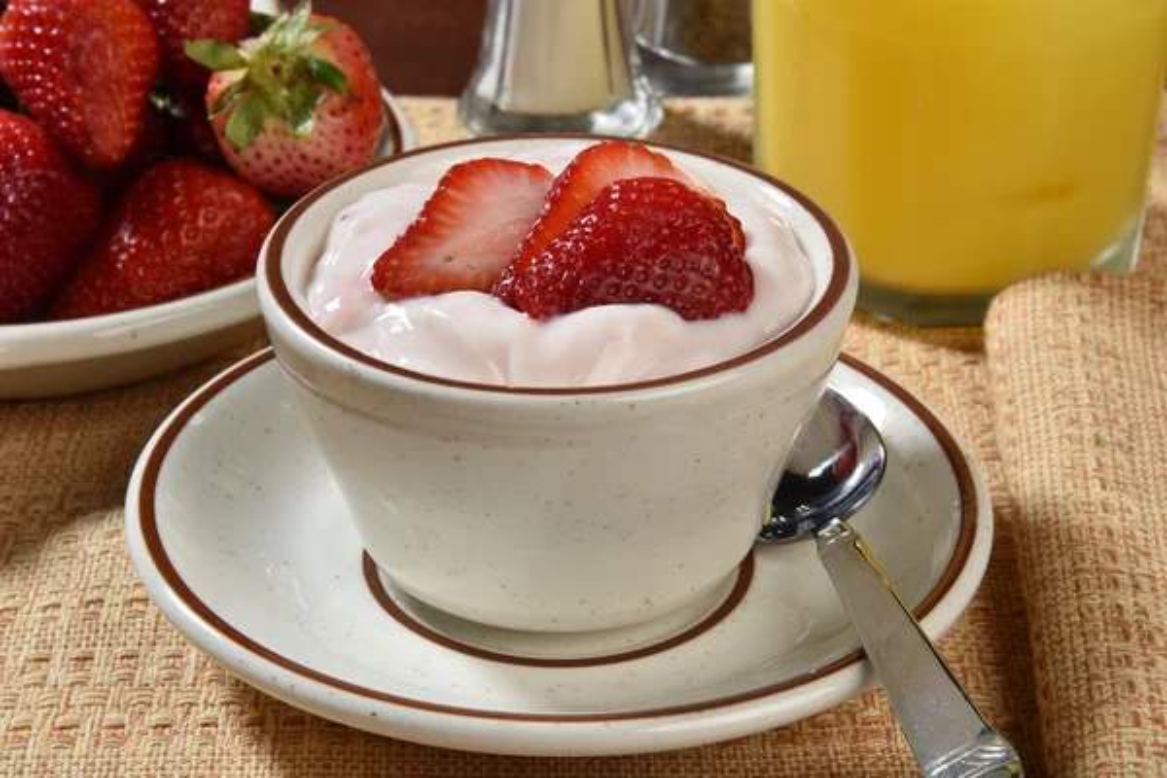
> What's the depth to the white ceramic bowl at column 555, row 452 in cm? Leave out the unit.
36.0
> What would the red strawberry at column 640, row 255 measure tip to tip in cm? Leave out the unit.
3.7
> Say the depth of the spoon bowl at column 827, row 471. Report lengths in cm. Leave out the unit.
43.1
